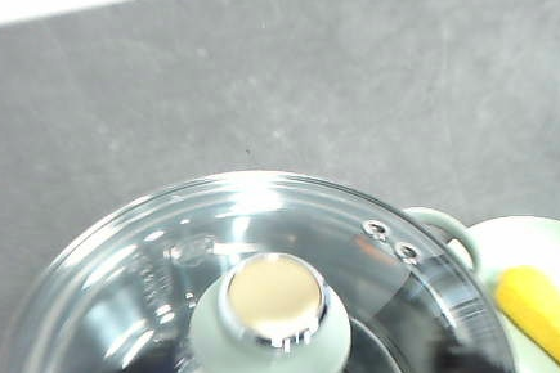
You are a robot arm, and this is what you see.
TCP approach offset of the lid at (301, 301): 9.4 centimetres.
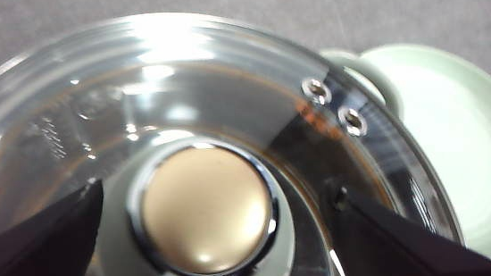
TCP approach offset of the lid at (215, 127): 10.9 centimetres.
